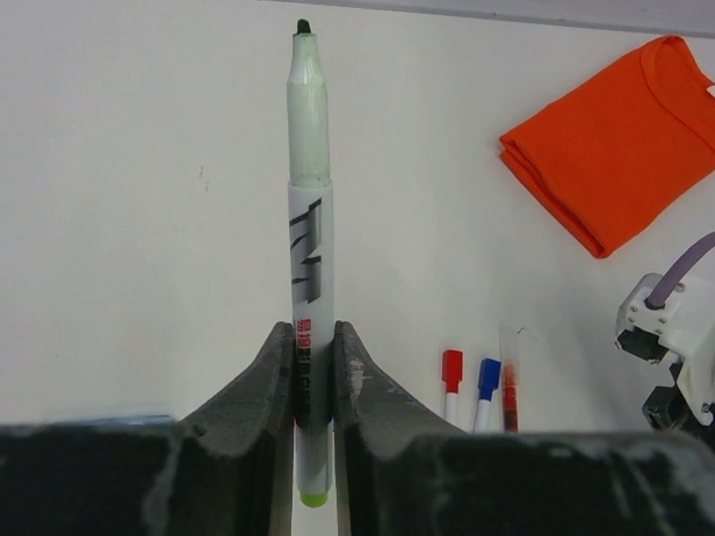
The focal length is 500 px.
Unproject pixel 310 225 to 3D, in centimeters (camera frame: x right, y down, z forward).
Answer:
(-1.0, -0.9, 10.7)

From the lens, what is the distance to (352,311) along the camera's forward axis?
40.7 cm

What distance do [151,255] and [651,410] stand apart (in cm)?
36.5

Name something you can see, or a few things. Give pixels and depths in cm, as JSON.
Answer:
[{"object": "green pen", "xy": [311, 211], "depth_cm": 10.5}]

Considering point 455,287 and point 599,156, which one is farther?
point 599,156

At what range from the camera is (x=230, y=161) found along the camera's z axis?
0.449 m

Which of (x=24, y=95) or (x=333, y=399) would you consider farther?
(x=24, y=95)

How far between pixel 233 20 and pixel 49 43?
0.611 ft

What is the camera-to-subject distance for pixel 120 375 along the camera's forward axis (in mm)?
349

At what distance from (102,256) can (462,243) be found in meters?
0.306

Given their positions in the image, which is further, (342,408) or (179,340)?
(179,340)

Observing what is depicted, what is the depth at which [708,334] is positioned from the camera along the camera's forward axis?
0.285 m

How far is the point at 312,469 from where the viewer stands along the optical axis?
0.124 metres

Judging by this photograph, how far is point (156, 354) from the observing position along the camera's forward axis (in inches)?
14.18

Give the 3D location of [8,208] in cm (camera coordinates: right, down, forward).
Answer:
(-28.4, -4.9, 38.6)

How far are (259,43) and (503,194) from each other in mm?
296

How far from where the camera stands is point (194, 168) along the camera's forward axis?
0.438 metres

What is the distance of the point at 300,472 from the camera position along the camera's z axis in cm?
12.4
